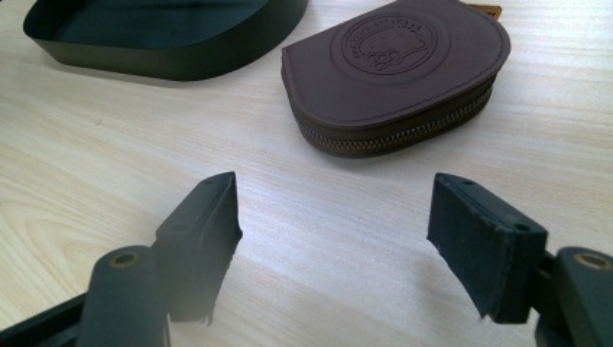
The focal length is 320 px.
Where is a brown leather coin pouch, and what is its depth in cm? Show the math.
Pixel: (388, 77)
Opposite edges: (294, 116), (505, 32)
Apparent size = √((505 - 294)² + (116 - 32)²) = 227 px
Physical size ≈ 10.8 cm
Depth = focal length × physical size / apparent size = 320 × 10.8 / 227 = 15.2 cm
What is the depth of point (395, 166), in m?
0.155
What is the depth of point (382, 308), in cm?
12.4
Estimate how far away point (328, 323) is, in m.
0.126
